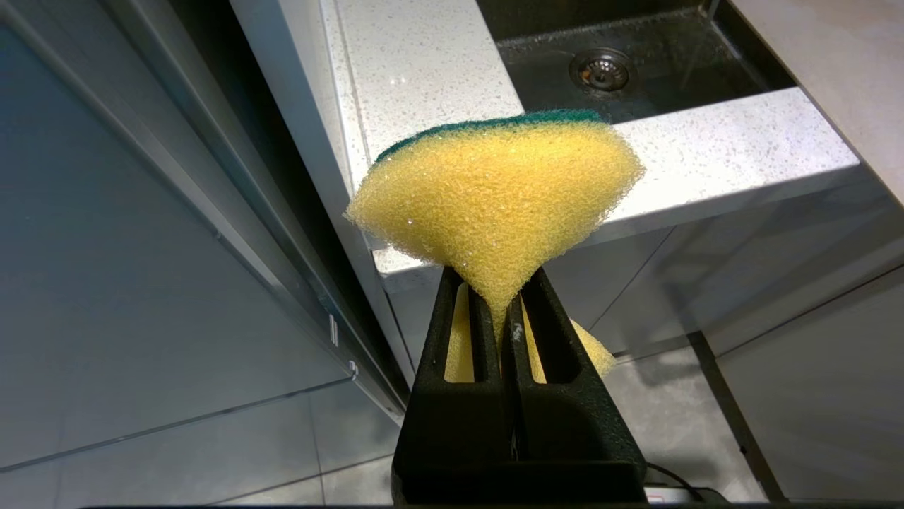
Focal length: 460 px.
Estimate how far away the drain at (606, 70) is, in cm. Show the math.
Actual size ≈ 10.5 cm
Edges: (569, 70), (633, 70)
Apparent size = 633 - 569 = 64 px
Depth = focal length × actual size / apparent size = 460 × 10.5 / 64 = 75.5 cm
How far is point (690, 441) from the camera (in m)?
1.060
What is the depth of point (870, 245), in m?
0.627
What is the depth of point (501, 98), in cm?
43.1
